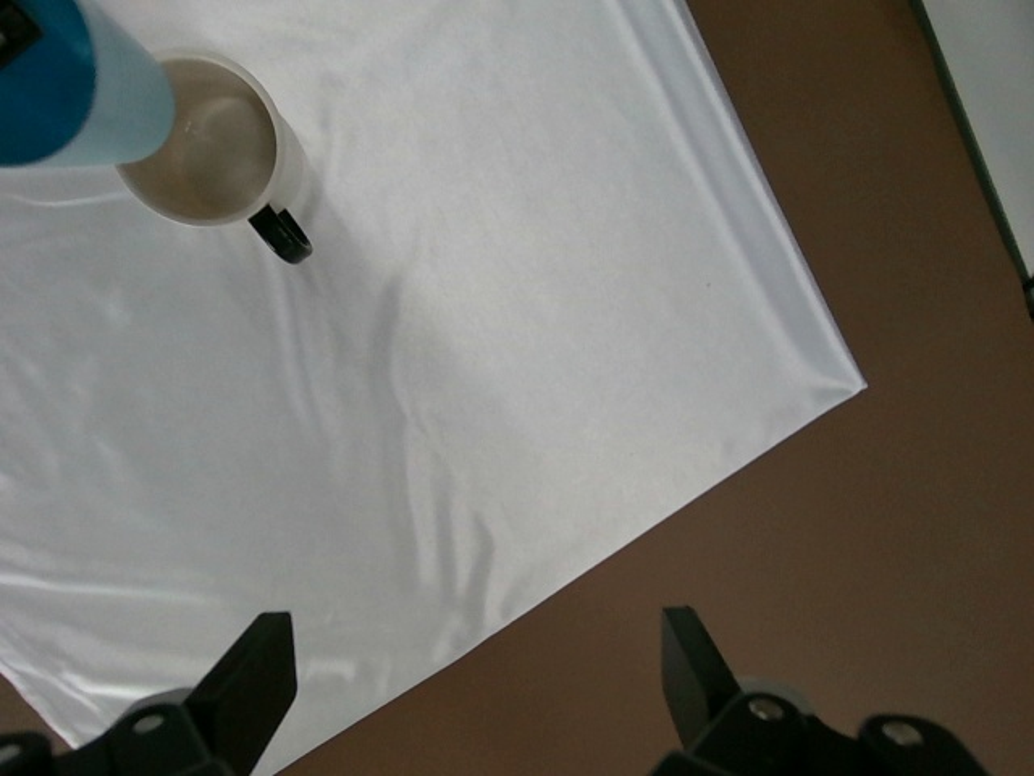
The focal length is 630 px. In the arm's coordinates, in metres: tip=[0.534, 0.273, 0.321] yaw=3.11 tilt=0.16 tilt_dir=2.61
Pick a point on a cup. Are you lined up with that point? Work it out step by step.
Cup: pixel (73, 89)
Spot straight below the gripper: (441, 387)
Offset right in the image ~ -0.144 m
Offset up in the image ~ 0.162 m
Image right, in the arm's axes = (cos(yaw), sin(yaw)) = (cos(3.11), sin(3.11)) = (-1.000, 0.032)
Image up, in the arm's axes = (-sin(yaw), cos(yaw)) = (-0.032, -1.000)
Move = offset right * image right + offset up * image up = -0.144 * (-1.000, 0.032) + 0.162 * (-0.032, -1.000) = (0.139, -0.167) m
Goal = tip + move = (0.534, 0.273) + (0.139, -0.167) = (0.673, 0.106) m
Length of the move = sqrt(0.139**2 + (-0.167)**2) = 0.217 m
Lined up (within 0.02 m)? 0.217 >= 0.02, so no
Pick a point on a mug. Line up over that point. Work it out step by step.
Mug: pixel (210, 146)
Spot straight below the gripper: (441, 387)
Offset right in the image ~ -0.149 m
Offset up in the image ~ 0.174 m
Image right, in the arm's axes = (cos(yaw), sin(yaw)) = (cos(3.11), sin(3.11)) = (-1.000, 0.032)
Image up, in the arm's axes = (-sin(yaw), cos(yaw)) = (-0.032, -1.000)
Move = offset right * image right + offset up * image up = -0.149 * (-1.000, 0.032) + 0.174 * (-0.032, -1.000) = (0.143, -0.179) m
Goal = tip + move = (0.534, 0.273) + (0.143, -0.179) = (0.677, 0.094) m
Length of the move = sqrt(0.143**2 + (-0.179)**2) = 0.229 m
Lined up before the move (within 0.02 m)? 0.229 >= 0.02, so no
